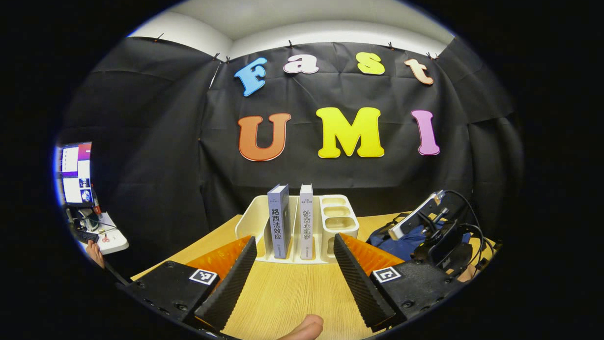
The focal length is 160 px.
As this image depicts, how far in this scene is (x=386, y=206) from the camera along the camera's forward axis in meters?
0.704

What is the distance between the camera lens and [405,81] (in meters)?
0.642

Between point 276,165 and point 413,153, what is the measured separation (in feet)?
2.346

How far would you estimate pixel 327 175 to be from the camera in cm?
74.7

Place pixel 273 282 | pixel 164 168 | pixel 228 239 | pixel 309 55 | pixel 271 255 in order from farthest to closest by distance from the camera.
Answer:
pixel 309 55
pixel 164 168
pixel 228 239
pixel 271 255
pixel 273 282

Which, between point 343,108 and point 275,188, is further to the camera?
point 343,108

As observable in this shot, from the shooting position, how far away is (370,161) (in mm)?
719

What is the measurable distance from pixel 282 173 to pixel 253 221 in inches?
13.49

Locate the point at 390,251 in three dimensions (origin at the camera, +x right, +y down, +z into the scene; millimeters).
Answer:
(248, 254, 325)

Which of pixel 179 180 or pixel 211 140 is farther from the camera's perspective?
pixel 211 140

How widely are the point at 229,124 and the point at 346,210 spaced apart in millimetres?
796

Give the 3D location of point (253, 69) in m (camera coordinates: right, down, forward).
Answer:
(-0.324, -0.780, 0.814)

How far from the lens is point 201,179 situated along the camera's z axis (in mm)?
797

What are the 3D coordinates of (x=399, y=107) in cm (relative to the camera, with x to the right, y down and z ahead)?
(54.2, -39.4, 67.5)

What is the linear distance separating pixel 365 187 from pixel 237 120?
81.1 cm

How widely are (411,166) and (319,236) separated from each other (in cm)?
59.1

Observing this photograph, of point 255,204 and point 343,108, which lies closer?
point 255,204

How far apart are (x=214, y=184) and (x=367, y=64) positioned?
1.270m

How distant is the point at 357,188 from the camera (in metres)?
0.719

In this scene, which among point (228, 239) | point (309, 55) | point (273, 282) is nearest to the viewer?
point (273, 282)

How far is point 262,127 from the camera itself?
2.579 feet

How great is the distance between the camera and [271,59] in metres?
0.794

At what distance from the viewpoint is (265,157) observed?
78.3 cm
